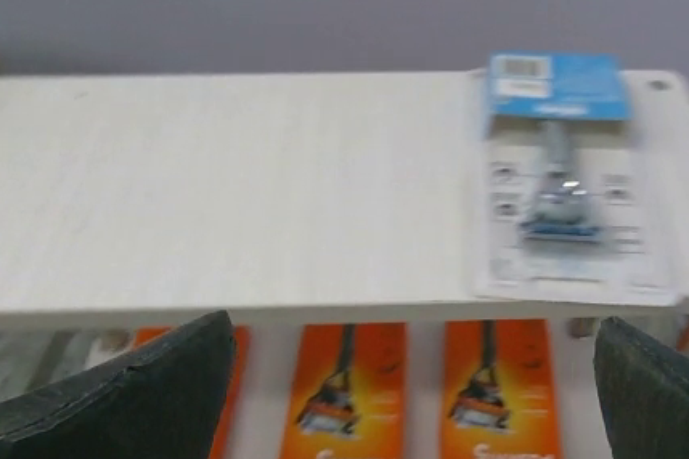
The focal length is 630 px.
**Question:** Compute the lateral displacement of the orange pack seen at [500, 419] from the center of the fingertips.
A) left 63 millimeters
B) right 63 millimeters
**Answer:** B

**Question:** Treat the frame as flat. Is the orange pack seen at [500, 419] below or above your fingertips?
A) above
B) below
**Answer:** B

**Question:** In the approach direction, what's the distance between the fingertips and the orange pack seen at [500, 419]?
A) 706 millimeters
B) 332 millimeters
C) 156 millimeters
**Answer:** C

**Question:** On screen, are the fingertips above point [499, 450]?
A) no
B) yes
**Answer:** B

